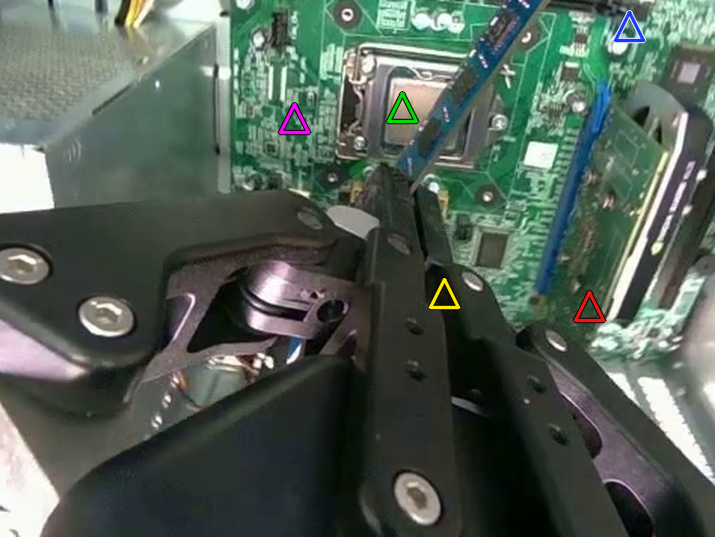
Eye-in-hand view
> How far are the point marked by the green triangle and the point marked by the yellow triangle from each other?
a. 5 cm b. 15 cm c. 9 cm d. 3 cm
b. 15 cm
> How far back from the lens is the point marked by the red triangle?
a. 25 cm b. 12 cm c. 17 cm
a. 25 cm
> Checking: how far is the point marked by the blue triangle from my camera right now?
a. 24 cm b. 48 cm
a. 24 cm
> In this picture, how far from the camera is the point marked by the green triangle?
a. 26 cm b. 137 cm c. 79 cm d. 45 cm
a. 26 cm
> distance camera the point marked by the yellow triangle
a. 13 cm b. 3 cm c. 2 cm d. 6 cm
a. 13 cm
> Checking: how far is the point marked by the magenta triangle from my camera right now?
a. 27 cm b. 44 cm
a. 27 cm
